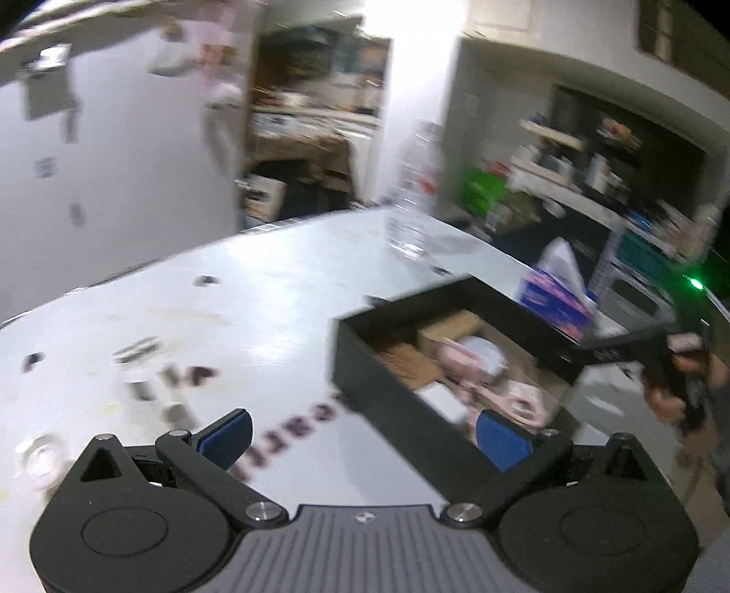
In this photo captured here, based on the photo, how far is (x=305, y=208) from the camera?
46.48 inches

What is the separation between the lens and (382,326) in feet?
1.05

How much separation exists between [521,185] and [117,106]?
5.613 ft

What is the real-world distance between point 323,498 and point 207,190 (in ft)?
3.56

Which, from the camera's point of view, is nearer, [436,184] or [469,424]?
[469,424]

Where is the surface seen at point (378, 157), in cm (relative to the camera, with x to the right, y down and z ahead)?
(8.4, -106.9, 188.5)

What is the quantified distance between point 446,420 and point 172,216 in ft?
3.56

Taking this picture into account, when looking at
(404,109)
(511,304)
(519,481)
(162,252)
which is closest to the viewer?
(519,481)

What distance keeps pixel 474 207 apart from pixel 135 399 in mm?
2011

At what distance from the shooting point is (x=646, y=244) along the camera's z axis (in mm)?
1052

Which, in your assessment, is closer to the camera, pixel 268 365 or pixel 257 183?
pixel 268 365

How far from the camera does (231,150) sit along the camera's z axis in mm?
966

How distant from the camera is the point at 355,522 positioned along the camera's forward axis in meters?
0.06

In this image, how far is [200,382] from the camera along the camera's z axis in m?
0.28

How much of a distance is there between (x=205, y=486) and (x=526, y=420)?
278 mm

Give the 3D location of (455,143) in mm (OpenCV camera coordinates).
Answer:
(510, -1055, 1650)

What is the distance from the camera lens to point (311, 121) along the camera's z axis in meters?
2.13

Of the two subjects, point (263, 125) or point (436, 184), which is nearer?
point (436, 184)

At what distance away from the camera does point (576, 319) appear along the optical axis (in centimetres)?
41.7

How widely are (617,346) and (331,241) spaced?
0.45 metres

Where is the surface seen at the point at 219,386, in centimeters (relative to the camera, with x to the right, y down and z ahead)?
(-12.9, 4.7, 28.4)

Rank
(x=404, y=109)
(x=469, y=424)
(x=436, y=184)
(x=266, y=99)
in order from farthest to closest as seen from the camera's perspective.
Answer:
(x=266, y=99), (x=404, y=109), (x=436, y=184), (x=469, y=424)

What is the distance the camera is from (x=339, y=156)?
1.17 m
